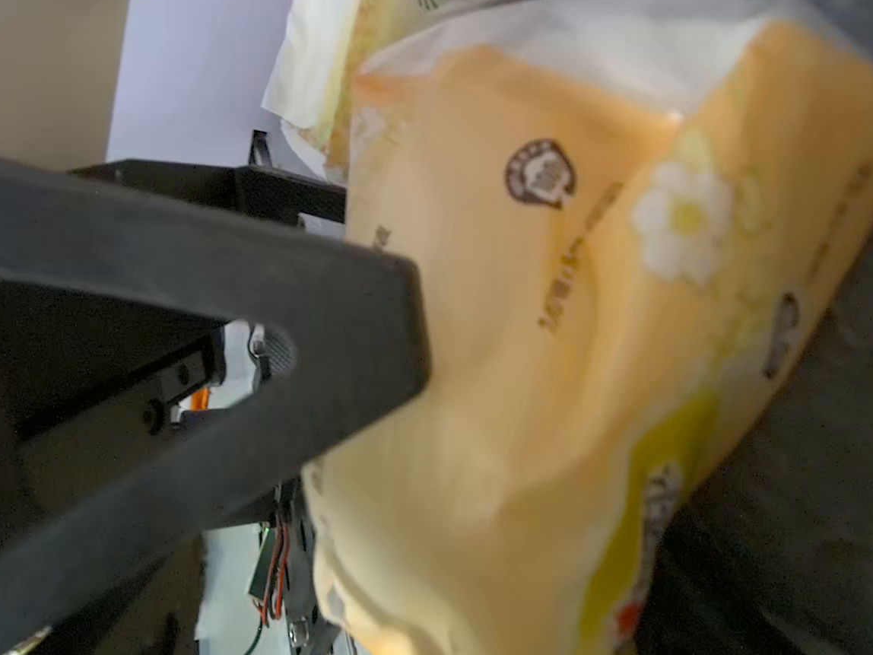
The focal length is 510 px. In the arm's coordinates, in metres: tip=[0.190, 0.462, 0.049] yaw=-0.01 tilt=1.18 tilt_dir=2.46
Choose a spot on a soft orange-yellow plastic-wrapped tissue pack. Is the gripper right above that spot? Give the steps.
Soft orange-yellow plastic-wrapped tissue pack: at (601, 266)
Spot straight below the gripper: (410, 558)
Gap right in the picture ≈ 0.048 m
Gap up in the picture ≈ 0.045 m
Picture right, in the arm's axes = (cos(yaw), sin(yaw)) = (cos(-0.01), sin(-0.01)) = (1.000, -0.010)
Picture up, in the arm's axes = (-sin(yaw), cos(yaw)) = (0.010, 1.000)
Move = gap right × picture right + gap up × picture up = 0.048 × (1.000, -0.010) + 0.045 × (0.010, 1.000) = (0.048, 0.045) m
Goal = tip + move = (0.190, 0.462) + (0.048, 0.045) = (0.238, 0.507) m
Distance to move = √(0.048² + 0.045²) = 0.066 m
Lined up (within 0.02 m)? 0.066 ≥ 0.02, so no
